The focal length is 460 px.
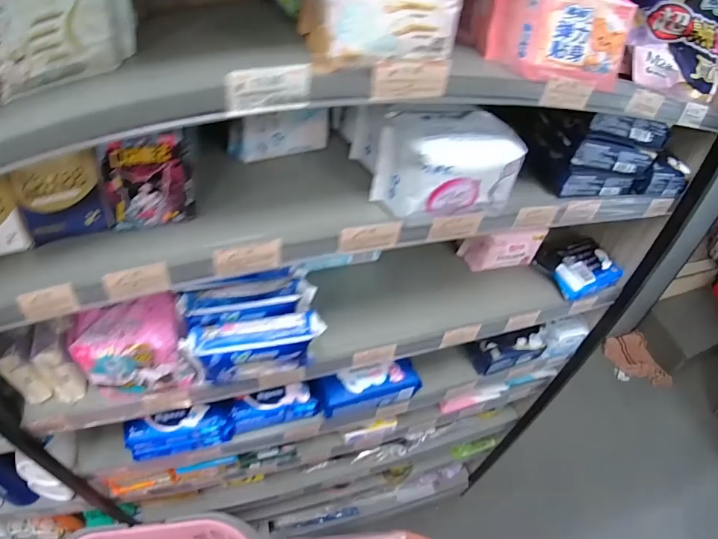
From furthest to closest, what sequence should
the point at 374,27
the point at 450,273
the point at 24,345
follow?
1. the point at 450,273
2. the point at 24,345
3. the point at 374,27

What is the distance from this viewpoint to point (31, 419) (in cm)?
43.2

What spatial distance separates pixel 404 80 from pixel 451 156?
8.7cm

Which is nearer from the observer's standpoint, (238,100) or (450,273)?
(238,100)

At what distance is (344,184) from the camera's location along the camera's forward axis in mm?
460

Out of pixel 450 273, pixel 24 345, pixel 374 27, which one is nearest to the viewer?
pixel 374 27

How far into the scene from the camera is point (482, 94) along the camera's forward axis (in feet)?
1.445

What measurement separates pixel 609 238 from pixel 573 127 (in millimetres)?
322

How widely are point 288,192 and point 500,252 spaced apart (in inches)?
13.20

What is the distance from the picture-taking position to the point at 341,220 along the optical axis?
1.376 feet

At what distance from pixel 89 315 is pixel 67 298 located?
0.122 meters

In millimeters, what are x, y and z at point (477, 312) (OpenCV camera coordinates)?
(161, 57, 610)

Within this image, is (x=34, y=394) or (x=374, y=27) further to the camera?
(x=34, y=394)

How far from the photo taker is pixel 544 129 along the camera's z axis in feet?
1.604

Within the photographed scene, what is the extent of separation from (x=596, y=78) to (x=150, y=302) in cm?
48.7

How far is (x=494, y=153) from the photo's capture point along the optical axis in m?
0.378

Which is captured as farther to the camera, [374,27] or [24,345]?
[24,345]

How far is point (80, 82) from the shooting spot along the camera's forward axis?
29.8 cm

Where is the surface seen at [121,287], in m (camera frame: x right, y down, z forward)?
(-0.197, 0.010, 0.347)

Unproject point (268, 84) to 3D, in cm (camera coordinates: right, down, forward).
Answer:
(-5.8, -12.0, 27.4)

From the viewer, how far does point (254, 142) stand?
18.14 inches

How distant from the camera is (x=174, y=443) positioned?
1.871 ft

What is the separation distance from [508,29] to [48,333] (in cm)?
54.8
